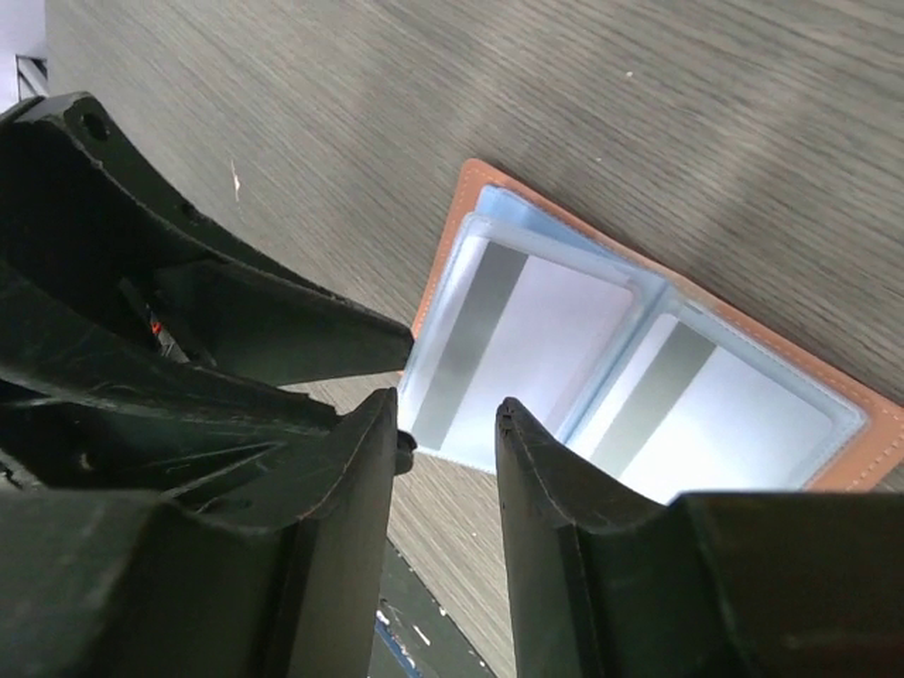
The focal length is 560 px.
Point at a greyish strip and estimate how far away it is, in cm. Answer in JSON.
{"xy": [478, 332], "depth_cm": 19.4}
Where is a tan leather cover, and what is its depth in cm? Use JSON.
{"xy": [873, 452], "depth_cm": 14.1}
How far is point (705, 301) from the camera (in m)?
0.16
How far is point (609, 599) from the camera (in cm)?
5.2
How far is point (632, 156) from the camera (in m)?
0.17
